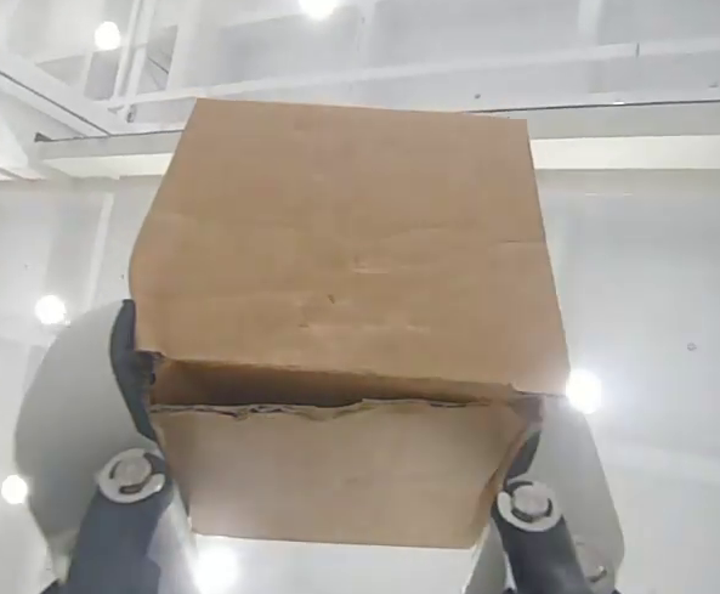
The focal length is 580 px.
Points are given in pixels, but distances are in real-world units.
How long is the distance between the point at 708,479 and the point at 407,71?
6320mm

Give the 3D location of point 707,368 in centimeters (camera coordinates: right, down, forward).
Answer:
(436.6, 89.5, 733.4)

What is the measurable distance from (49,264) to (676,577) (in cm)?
1064.0

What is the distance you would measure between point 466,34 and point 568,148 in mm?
3114

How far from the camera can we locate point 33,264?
10.048 meters

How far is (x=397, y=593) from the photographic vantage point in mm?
6646

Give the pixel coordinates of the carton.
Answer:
(352, 281)

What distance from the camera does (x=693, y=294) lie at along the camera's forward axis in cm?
743.0

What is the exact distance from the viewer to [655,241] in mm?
7601

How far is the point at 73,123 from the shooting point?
886.6 centimetres

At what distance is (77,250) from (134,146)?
281.2 cm

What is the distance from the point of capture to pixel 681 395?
741.9cm

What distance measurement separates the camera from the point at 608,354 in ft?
25.487

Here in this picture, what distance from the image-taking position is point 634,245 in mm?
7675

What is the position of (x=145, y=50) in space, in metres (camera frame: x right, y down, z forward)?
(-3.500, -4.009, 9.634)
